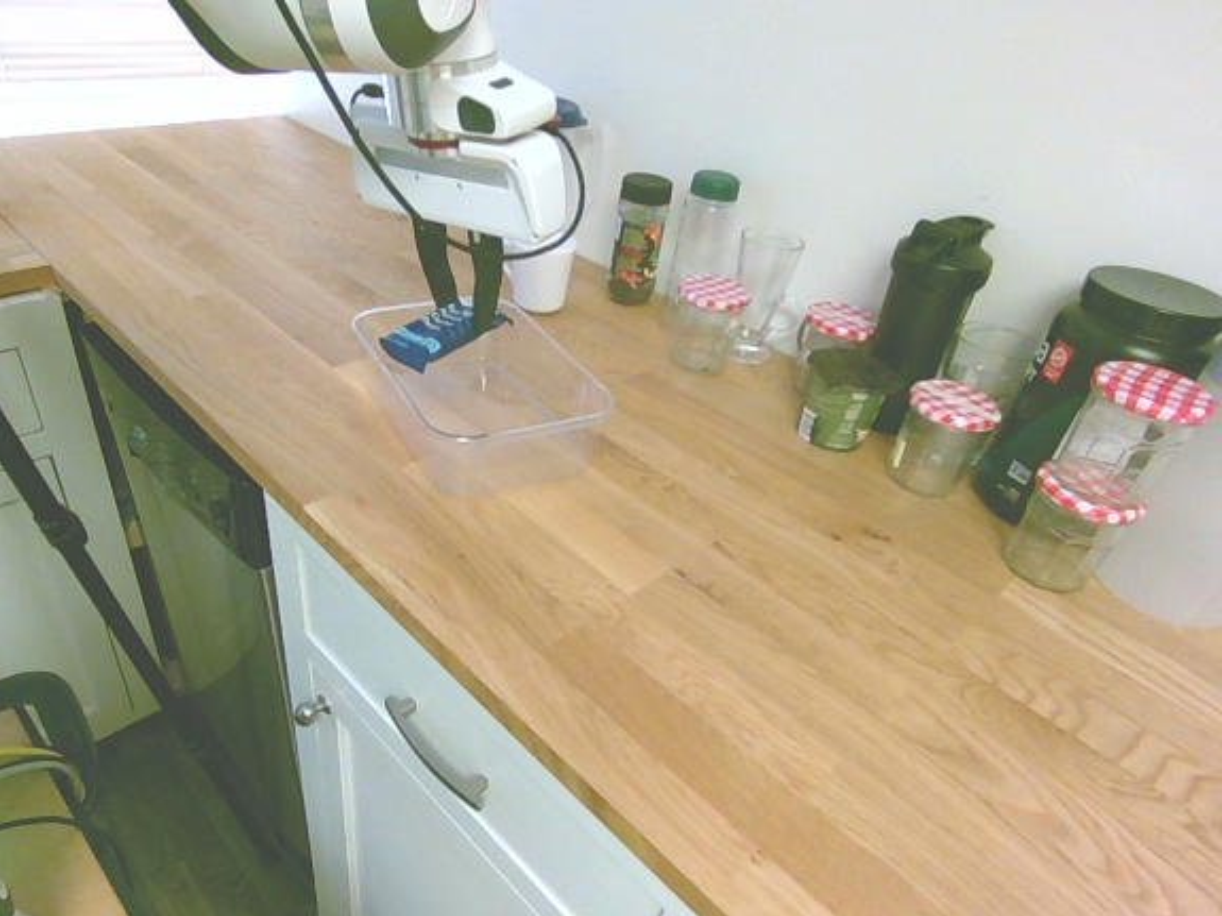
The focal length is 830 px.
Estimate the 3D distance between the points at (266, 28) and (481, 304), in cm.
26.3
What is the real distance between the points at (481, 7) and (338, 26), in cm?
13.4
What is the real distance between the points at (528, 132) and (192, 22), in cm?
23.0
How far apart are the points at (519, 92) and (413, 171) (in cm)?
11.6
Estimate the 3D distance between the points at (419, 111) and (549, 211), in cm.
11.7
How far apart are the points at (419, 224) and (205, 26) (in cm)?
22.1
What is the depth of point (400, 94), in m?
0.601
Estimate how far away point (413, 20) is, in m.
0.493
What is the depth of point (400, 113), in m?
0.611
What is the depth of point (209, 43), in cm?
53.5
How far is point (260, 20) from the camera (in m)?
0.509
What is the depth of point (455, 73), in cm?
58.7
